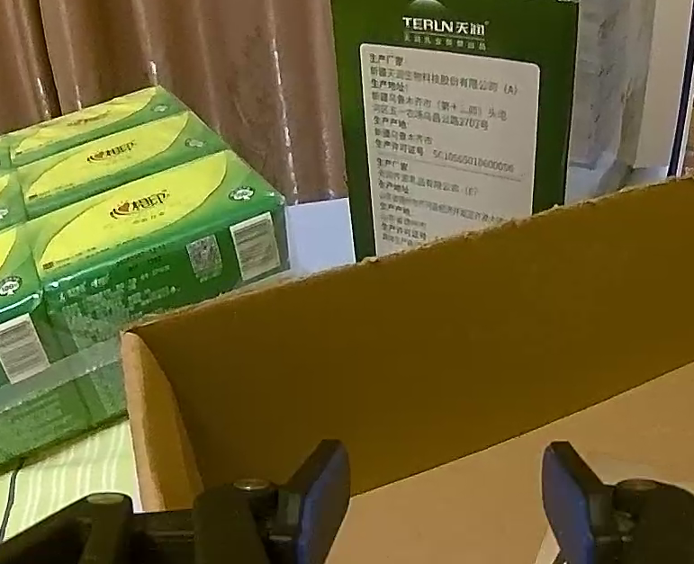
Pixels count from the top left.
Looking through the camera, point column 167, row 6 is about 1171 mm away.
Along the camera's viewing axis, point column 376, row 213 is 380 mm out.
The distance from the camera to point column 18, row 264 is 317 mm.
